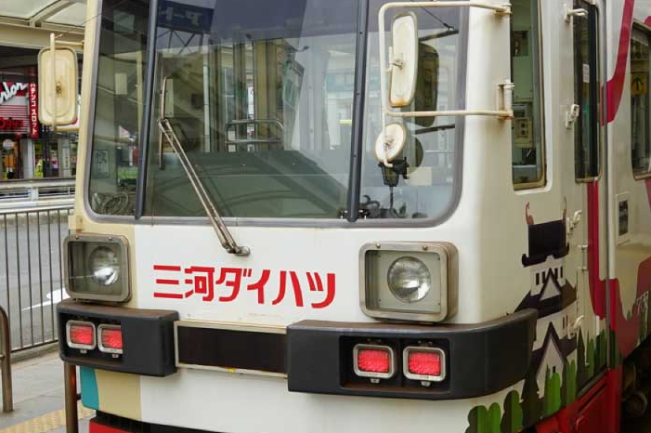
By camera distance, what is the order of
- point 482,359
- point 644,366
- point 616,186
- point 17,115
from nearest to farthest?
point 482,359 < point 616,186 < point 644,366 < point 17,115

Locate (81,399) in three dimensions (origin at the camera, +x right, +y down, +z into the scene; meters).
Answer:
(-1.05, 0.78, 4.41)

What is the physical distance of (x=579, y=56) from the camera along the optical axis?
14.0 ft

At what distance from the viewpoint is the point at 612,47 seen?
470cm

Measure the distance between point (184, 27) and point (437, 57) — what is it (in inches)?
43.0

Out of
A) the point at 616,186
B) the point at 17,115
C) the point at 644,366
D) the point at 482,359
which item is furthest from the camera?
the point at 17,115

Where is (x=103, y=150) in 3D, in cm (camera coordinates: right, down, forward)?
(-94, -28, 435)

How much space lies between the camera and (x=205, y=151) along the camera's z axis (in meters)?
4.04

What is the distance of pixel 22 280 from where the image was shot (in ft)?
27.8

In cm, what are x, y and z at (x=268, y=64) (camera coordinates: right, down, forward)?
(-22, -59, 391)

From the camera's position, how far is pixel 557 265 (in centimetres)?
404

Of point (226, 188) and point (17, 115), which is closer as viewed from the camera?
point (226, 188)

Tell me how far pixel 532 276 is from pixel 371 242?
0.69 metres

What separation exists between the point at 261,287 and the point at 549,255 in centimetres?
113

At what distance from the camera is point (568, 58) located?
13.4ft

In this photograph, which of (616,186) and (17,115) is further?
(17,115)

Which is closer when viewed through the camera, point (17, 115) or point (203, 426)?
point (203, 426)

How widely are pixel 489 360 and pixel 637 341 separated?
223 centimetres

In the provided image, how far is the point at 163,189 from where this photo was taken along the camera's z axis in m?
4.11

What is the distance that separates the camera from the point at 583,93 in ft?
14.2

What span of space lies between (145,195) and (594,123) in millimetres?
1975

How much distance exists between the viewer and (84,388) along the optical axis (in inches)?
173

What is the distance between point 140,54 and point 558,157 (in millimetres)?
1744
